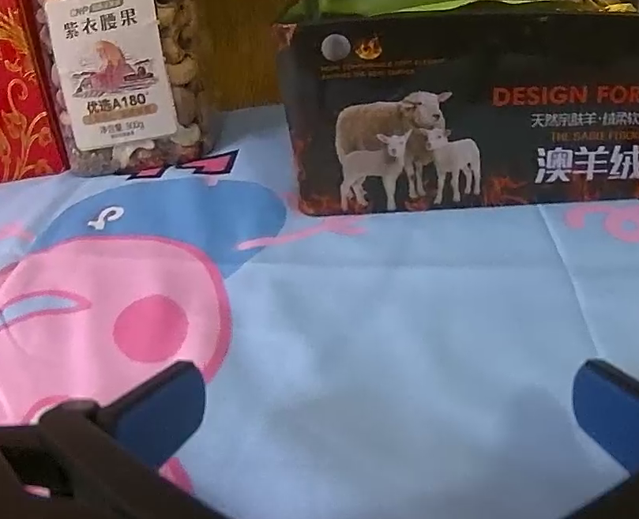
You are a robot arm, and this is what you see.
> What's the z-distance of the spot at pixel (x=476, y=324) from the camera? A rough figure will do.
~177 millimeters
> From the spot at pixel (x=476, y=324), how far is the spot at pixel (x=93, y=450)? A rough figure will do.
~126 millimeters
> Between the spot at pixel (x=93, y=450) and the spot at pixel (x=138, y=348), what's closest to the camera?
The spot at pixel (x=93, y=450)
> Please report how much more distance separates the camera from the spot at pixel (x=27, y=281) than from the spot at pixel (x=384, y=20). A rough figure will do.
~32 millimeters
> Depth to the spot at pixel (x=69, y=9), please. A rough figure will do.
~260 millimeters
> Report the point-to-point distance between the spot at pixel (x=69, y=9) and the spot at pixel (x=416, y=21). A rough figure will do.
~180 millimeters
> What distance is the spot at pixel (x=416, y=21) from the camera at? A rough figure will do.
~195 millimeters
